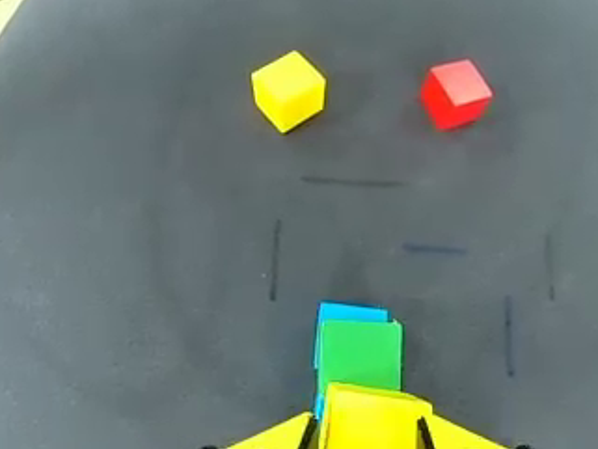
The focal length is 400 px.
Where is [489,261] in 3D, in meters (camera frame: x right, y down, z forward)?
(0.106, 0.020, 0.203)

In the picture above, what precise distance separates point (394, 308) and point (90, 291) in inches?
6.80

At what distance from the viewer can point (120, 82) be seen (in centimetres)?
25.0

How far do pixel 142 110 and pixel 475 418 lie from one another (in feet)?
0.901

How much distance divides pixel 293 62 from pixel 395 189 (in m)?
0.094

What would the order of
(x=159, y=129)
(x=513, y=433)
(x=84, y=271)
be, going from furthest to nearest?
1. (x=159, y=129)
2. (x=84, y=271)
3. (x=513, y=433)

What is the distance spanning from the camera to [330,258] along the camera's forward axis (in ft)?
0.676

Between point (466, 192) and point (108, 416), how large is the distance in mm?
243

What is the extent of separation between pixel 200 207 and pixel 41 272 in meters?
0.114

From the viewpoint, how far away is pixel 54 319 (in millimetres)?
200

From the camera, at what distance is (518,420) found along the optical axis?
0.568ft

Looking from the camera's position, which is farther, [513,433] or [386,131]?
[386,131]

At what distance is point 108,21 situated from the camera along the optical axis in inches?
10.78

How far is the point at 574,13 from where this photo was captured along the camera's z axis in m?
0.275

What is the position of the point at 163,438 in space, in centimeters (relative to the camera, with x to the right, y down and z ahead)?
(-7.8, 10.8, 17.9)

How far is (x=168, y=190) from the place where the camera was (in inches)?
8.72

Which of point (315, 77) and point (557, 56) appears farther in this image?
point (557, 56)

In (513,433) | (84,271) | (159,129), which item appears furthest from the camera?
(159,129)

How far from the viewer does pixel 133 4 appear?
0.913 feet

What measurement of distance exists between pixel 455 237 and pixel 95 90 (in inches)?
10.41

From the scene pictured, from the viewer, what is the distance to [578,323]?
189mm

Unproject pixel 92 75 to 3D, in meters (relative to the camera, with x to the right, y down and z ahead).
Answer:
(-0.161, -0.115, 0.255)

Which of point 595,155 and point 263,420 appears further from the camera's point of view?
point 595,155
